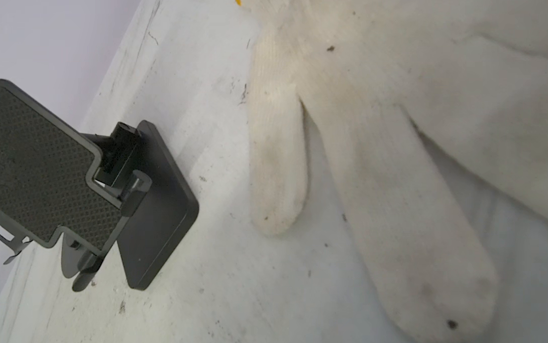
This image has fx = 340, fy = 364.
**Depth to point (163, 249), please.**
~19.2cm

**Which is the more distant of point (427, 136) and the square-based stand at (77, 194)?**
the square-based stand at (77, 194)

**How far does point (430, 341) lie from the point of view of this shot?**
~10.5cm

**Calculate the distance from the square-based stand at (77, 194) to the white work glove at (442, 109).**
~16.5cm

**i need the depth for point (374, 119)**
~13.9cm

